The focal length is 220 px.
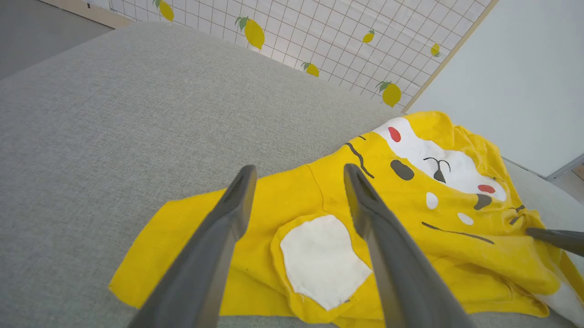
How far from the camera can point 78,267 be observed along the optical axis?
0.405 feet

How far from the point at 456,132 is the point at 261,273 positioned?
14.32 inches

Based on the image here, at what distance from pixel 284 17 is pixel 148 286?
2.774ft

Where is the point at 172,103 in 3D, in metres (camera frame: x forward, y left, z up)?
(0.227, 0.123, 0.054)

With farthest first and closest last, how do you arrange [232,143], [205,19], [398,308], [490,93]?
[490,93] → [205,19] → [232,143] → [398,308]

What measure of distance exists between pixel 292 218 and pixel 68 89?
24.5 centimetres

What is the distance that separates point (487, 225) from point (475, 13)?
2.521 ft

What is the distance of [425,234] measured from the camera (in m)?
0.205

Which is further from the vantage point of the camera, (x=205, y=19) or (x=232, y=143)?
(x=205, y=19)

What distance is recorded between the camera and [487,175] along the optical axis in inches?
12.53

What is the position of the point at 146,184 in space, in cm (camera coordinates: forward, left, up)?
(16.6, 11.0, -2.2)

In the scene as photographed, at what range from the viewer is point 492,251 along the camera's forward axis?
20.0cm

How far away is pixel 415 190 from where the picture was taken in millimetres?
247

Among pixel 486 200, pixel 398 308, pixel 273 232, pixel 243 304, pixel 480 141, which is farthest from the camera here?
pixel 480 141

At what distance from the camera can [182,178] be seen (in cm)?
17.7

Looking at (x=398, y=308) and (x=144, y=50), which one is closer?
(x=398, y=308)

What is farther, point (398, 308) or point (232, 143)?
point (232, 143)

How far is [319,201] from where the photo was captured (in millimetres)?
188

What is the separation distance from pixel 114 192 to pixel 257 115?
15.0 centimetres

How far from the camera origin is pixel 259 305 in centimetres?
13.7

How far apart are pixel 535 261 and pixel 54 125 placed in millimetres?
465

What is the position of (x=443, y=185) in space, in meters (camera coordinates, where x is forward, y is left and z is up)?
(0.273, -0.190, -0.037)

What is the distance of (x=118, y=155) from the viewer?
174 millimetres
